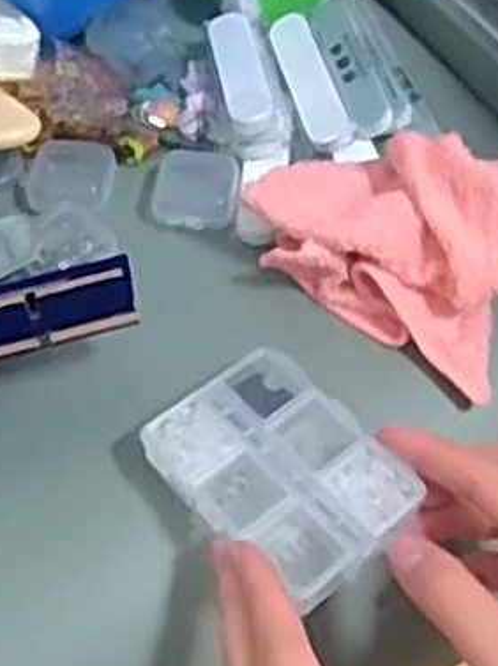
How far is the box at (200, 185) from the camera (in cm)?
45.8
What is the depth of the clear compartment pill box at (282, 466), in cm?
36.3
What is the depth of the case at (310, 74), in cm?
49.4
